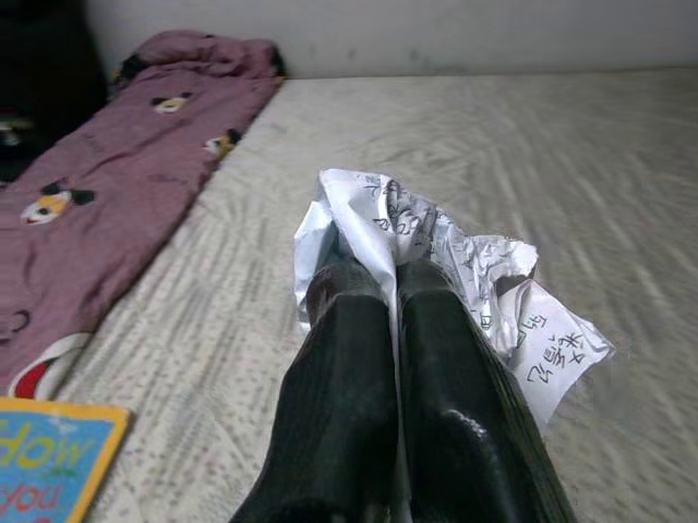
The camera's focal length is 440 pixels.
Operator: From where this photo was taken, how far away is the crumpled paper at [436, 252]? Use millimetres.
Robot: It's roughly 114 millimetres from the lens.
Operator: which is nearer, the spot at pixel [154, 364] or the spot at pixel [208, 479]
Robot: The spot at pixel [208, 479] is nearer.
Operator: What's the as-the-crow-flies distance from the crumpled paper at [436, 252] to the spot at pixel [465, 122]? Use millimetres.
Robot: Just about 974 millimetres.
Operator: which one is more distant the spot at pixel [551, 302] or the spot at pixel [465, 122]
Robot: The spot at pixel [465, 122] is the farther one.
